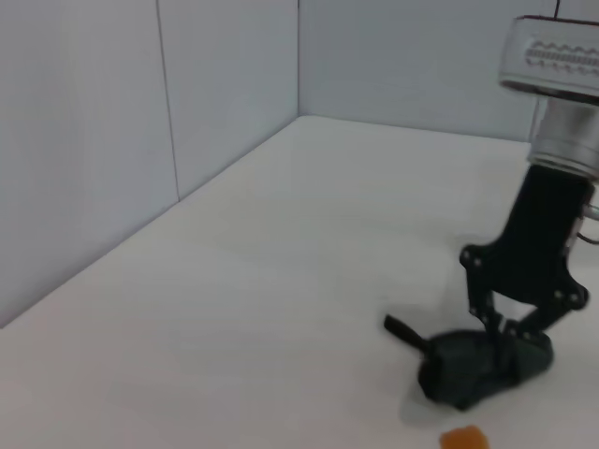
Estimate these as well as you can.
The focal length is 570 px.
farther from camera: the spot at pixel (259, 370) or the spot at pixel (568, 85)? spot at pixel (259, 370)
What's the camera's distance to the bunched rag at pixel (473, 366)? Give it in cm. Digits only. 41.2
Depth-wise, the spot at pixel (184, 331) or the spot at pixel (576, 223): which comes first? spot at pixel (576, 223)
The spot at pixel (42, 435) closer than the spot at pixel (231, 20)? yes
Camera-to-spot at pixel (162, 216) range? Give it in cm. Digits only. 69.7
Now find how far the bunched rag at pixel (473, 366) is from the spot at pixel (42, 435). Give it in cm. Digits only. 30.9
